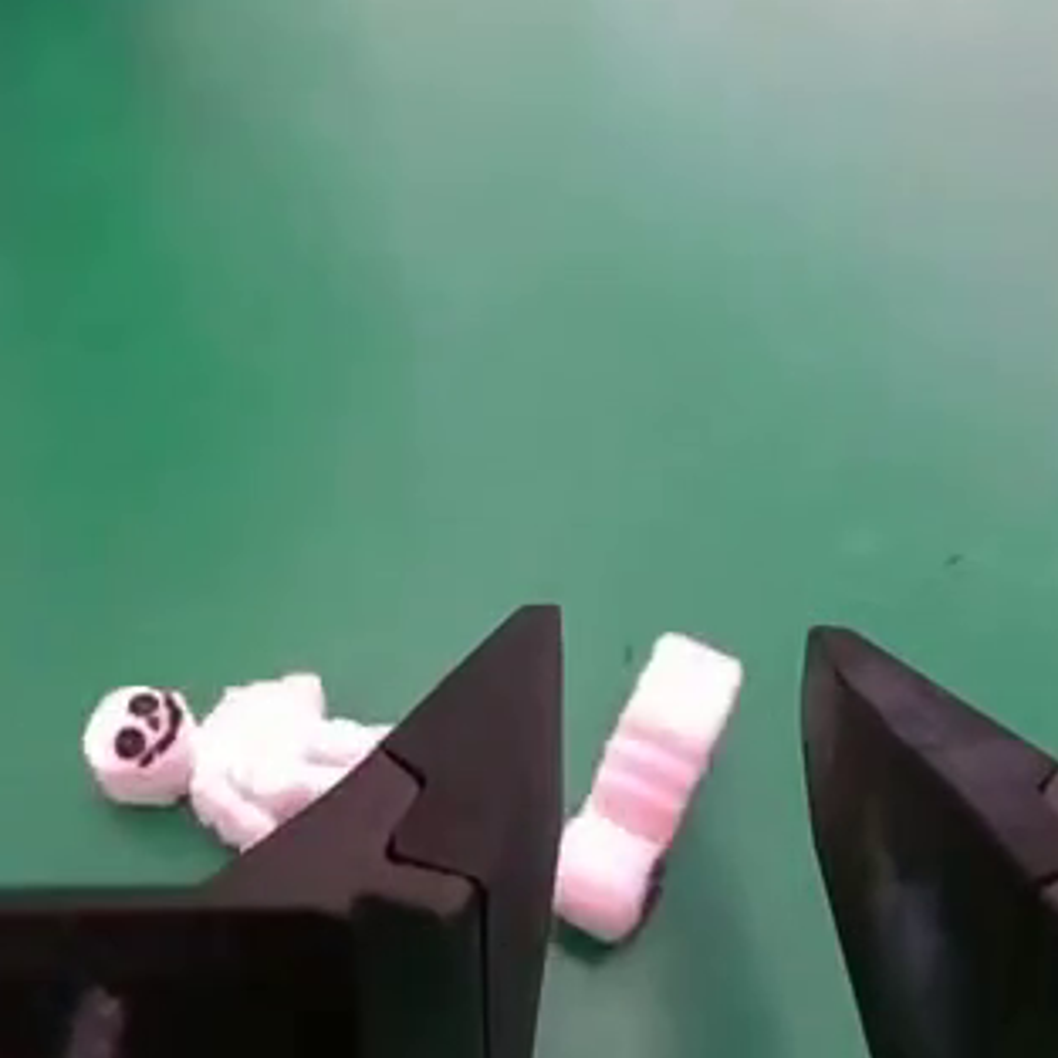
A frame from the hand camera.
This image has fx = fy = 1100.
Can you estimate how wide the cream skull located at (140, 735) actually is?

0.5 inches.

How far does the camera sit from the cream skull located at (140, 735)?
A. 2.4 inches
B. 4.9 inches

B.

